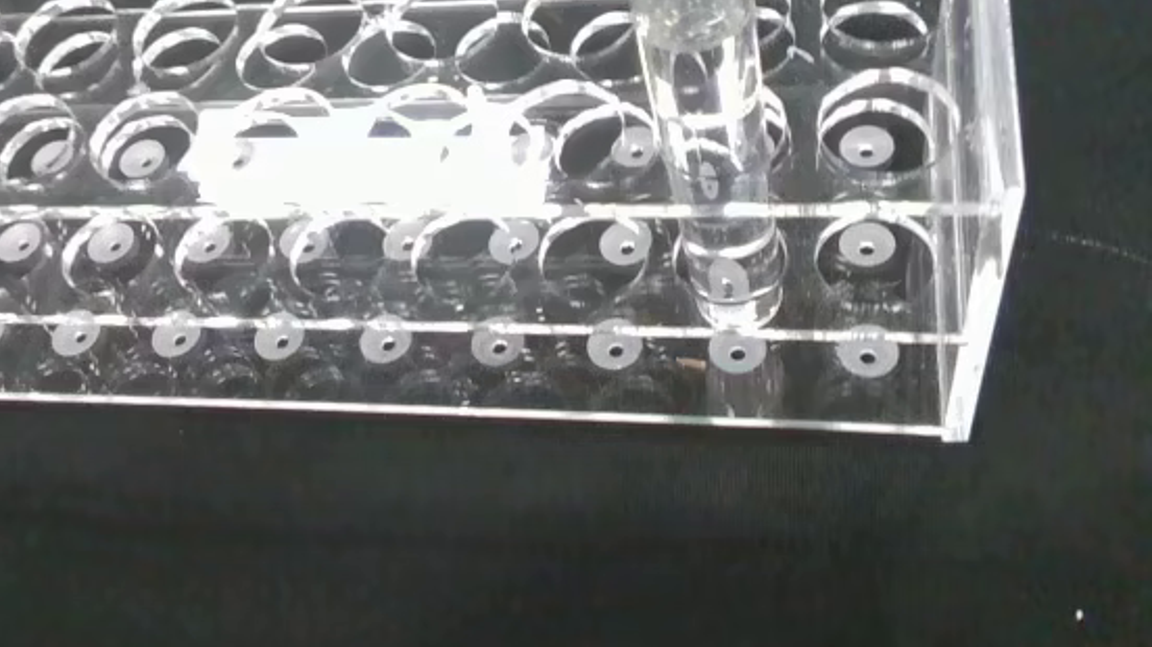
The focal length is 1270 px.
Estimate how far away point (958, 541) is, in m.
0.22
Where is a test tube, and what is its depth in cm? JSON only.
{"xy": [696, 13], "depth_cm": 17.2}
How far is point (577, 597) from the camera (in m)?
0.23
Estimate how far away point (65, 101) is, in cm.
25.2
